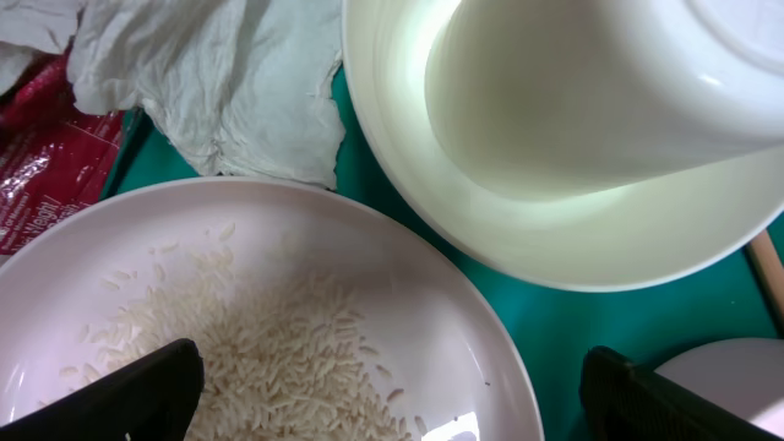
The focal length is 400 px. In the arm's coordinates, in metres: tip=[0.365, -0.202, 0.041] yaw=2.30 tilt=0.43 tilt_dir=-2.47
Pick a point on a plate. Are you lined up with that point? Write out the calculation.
Plate: pixel (434, 330)
Where the gripper would land: (386, 316)
Offset right in the image ≈ 0.017 m
Offset up in the image ≈ -0.004 m
Image right, in the arm's axes = (cos(yaw), sin(yaw)) = (cos(2.30), sin(2.30)) = (-0.666, 0.746)
Image up, in the arm's axes = (-sin(yaw), cos(yaw)) = (-0.746, -0.666)
Move = offset right × image right + offset up × image up = 0.017 × (-0.666, 0.746) + (-0.004) × (-0.746, -0.666) = (-0.008, 0.015) m
Goal = tip + move = (0.365, -0.202) + (-0.008, 0.015) = (0.357, -0.187) m
Distance to move = √((-0.008)² + 0.015²) = 0.017 m
Lined up (within 0.02 m)? 0.017 < 0.02, so yes
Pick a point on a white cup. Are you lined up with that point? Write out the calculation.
White cup: pixel (594, 96)
Where the gripper would land: (386, 316)
Offset right in the image ≈ 0.034 m
Offset up in the image ≈ 0.056 m
Image right, in the arm's axes = (cos(yaw), sin(yaw)) = (cos(2.30), sin(2.30)) = (-0.666, 0.746)
Image up, in the arm's axes = (-sin(yaw), cos(yaw)) = (-0.746, -0.666)
Move = offset right × image right + offset up × image up = 0.034 × (-0.666, 0.746) + 0.056 × (-0.746, -0.666) = (-0.064, -0.012) m
Goal = tip + move = (0.365, -0.202) + (-0.064, -0.012) = (0.301, -0.214) m
Distance to move = √((-0.064)² + (-0.012)²) = 0.065 m
Lined up (within 0.02 m)? 0.065 ≥ 0.02, so no
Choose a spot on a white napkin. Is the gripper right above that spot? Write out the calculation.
White napkin: pixel (224, 65)
Where the gripper would land: (386, 316)
Offset right in the image ≈ -0.047 m
Offset up in the image ≈ 0.077 m
Image right, in the arm's axes = (cos(yaw), sin(yaw)) = (cos(2.30), sin(2.30)) = (-0.666, 0.746)
Image up, in the arm's axes = (-sin(yaw), cos(yaw)) = (-0.746, -0.666)
Move = offset right × image right + offset up × image up = -0.047 × (-0.666, 0.746) + 0.077 × (-0.746, -0.666) = (-0.026, -0.086) m
Goal = tip + move = (0.365, -0.202) + (-0.026, -0.086) = (0.339, -0.288) m
Distance to move = √((-0.026)² + (-0.086)²) = 0.090 m
Lined up (within 0.02 m)? 0.090 ≥ 0.02, so no
